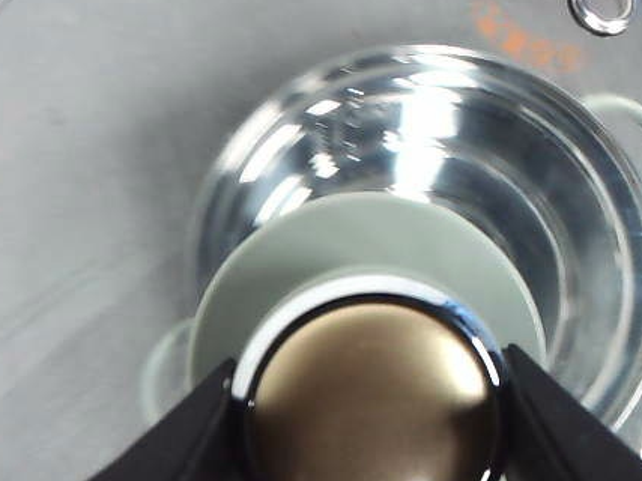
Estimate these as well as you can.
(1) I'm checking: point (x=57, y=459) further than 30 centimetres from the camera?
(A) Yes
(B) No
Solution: (A)
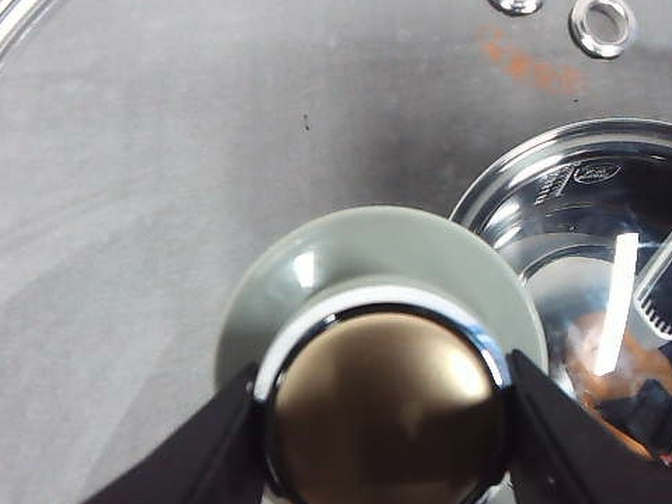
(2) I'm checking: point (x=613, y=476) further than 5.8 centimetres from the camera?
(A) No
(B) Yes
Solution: (B)
